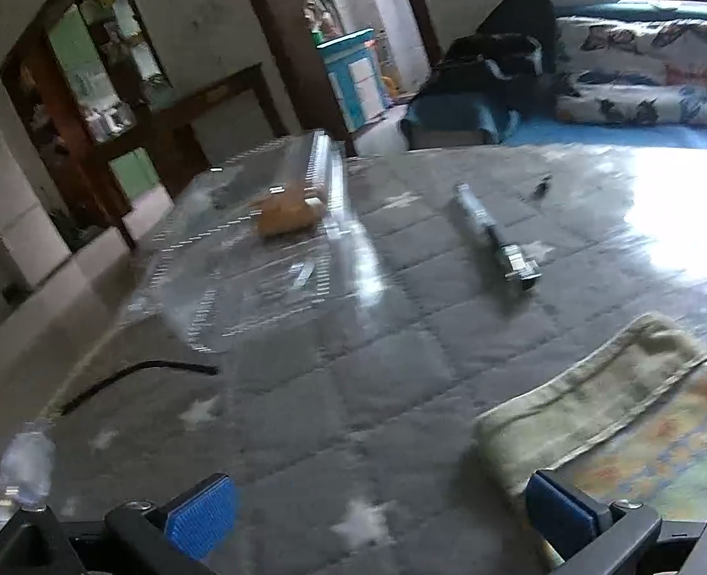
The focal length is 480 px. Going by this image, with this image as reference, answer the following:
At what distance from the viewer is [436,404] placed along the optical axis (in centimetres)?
19.7

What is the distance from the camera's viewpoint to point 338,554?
15.2cm

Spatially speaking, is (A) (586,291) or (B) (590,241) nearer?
(A) (586,291)

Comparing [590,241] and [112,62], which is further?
[112,62]

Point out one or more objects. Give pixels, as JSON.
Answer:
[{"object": "clear plastic box", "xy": [276, 215]}]

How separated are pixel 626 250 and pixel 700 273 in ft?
0.15

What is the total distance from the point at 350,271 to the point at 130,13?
10.929 feet

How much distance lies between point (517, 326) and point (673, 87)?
4.950 feet

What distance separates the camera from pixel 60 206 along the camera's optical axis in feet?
13.06

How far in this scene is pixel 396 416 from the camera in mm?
199

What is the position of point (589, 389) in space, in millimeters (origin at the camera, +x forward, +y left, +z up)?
(173, -95, -39)

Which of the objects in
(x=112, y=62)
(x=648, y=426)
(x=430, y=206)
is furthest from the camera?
(x=112, y=62)

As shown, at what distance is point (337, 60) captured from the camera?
2934 millimetres

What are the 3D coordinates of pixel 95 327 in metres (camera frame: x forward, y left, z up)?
(2.347, 1.415, -0.170)

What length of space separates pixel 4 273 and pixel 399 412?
464.3 cm

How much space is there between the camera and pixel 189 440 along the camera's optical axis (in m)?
0.23

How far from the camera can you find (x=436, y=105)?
3.971ft

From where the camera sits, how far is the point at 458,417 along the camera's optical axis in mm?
187
